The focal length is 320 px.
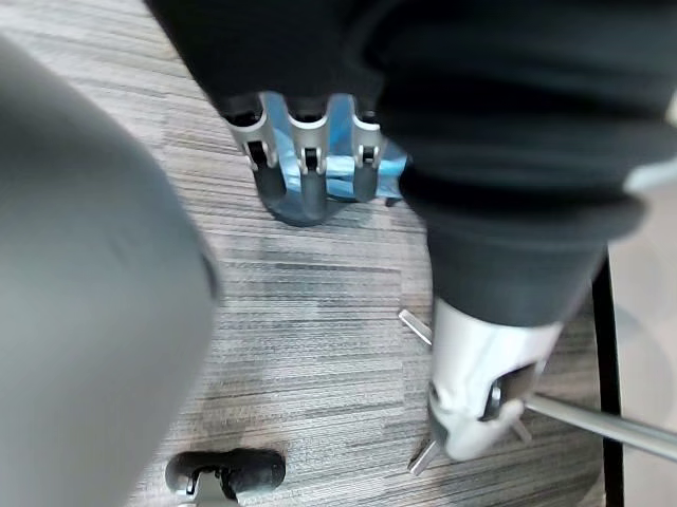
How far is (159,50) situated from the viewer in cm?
55.6

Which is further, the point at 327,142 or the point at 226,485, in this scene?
the point at 226,485

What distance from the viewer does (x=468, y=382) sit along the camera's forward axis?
2.82 inches

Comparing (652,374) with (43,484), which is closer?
(43,484)

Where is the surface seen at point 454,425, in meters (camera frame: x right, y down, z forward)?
(0.026, 0.042, 0.081)

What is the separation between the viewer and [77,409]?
0.12 m

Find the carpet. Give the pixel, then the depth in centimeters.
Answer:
(308,318), 60.2 centimeters

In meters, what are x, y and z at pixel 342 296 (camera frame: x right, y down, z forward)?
(-0.015, 0.069, 0.634)

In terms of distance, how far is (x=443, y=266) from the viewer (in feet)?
0.20

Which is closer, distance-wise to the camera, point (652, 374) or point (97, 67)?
point (97, 67)

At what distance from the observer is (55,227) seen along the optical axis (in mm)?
110

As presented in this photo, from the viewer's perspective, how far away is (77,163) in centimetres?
12.4

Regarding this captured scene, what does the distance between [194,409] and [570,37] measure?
60.5cm

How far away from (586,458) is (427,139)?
1.14 meters

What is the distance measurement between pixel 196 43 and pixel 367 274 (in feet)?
1.99

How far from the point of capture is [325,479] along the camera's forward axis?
0.58m

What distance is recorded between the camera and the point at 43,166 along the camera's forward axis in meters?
0.11

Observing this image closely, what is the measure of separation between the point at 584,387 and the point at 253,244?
0.93 m
